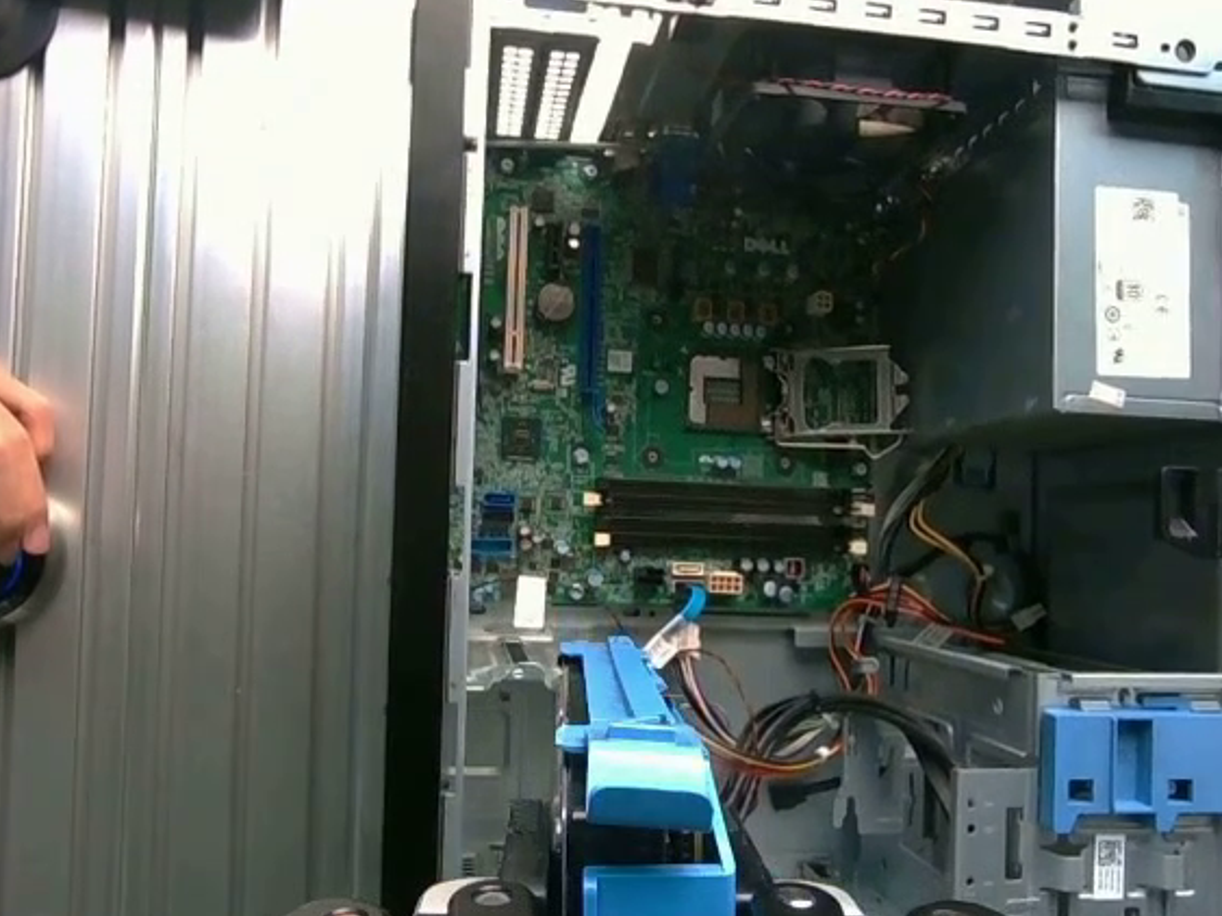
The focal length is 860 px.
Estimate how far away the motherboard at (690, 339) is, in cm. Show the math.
Actual span ≈ 21.7 cm
Endpoints: (682, 587), (695, 190)
Span in pixels = sqrt((695 - 682)^2 + (587 - 190)^2) = 397 px
Distance = focal length * actual span / span in pixels = 860 * 21.7 / 397 = 47.0 cm
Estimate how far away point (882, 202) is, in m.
0.477
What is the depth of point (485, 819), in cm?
46.2
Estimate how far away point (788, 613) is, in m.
0.481
